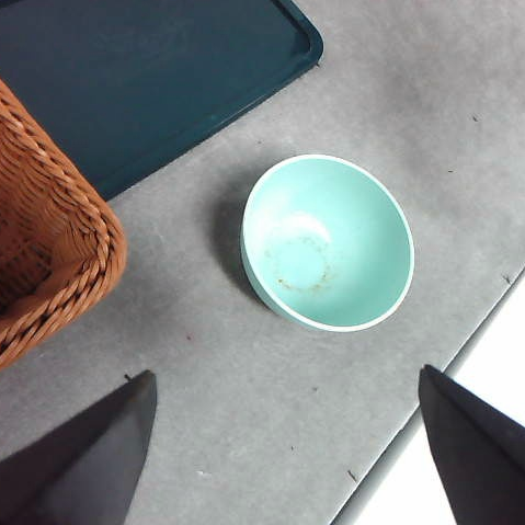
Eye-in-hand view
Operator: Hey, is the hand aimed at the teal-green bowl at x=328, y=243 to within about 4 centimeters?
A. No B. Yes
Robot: A
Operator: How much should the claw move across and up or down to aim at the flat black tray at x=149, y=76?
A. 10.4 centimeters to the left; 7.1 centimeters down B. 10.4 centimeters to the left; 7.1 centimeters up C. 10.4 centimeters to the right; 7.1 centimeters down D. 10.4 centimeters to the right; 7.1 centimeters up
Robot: B
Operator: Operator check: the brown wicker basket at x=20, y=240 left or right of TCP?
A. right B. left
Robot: B
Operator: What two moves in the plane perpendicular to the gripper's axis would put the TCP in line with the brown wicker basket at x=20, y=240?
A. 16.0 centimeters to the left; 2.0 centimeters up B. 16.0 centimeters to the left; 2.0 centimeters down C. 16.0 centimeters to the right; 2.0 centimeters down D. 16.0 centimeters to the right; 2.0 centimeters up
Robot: B
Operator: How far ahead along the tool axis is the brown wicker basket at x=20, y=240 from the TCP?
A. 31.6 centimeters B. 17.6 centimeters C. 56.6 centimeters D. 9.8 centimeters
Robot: B
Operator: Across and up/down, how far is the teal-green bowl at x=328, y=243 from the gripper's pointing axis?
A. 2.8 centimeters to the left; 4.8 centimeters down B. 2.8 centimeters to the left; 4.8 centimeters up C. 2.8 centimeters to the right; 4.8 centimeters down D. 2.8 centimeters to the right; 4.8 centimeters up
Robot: C
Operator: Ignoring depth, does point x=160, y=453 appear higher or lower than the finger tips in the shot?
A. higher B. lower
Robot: B
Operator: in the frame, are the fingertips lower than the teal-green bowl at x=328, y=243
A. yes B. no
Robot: A
